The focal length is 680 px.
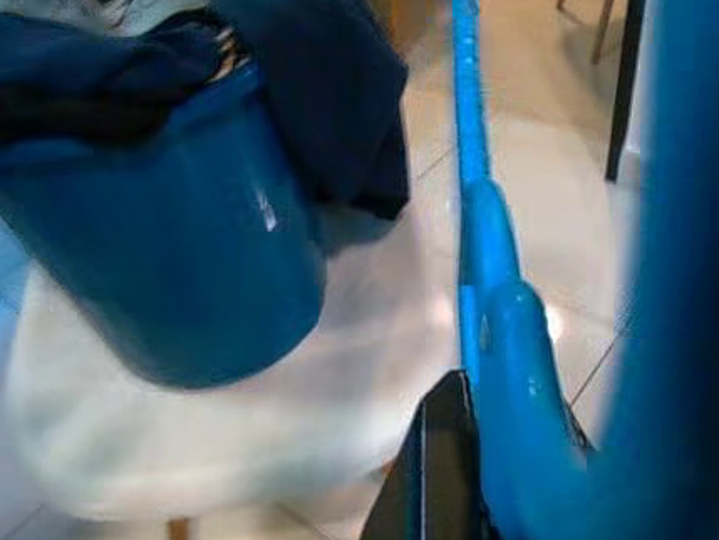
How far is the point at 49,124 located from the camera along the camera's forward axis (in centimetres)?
37.0

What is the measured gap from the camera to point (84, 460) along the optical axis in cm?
57.7

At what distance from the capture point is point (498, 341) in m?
0.07

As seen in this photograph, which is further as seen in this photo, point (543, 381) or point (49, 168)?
point (49, 168)

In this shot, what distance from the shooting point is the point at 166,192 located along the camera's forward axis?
1.455 ft

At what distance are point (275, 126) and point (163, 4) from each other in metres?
0.10

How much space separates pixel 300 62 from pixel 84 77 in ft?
0.44

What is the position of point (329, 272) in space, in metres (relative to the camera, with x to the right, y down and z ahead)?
(-0.029, 0.003, 0.674)

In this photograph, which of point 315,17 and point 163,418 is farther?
point 163,418

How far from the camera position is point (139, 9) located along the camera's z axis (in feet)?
1.41

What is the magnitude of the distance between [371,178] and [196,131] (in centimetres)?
15.2

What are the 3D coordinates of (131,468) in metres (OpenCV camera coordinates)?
(-0.186, 0.164, 0.563)

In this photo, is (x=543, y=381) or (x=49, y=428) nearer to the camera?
(x=543, y=381)

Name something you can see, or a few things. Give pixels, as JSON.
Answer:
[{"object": "hanger", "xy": [513, 363]}]

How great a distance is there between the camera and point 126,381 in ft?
2.05

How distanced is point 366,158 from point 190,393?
263 mm

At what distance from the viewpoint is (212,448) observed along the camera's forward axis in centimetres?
56.4

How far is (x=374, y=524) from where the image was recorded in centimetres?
7.4
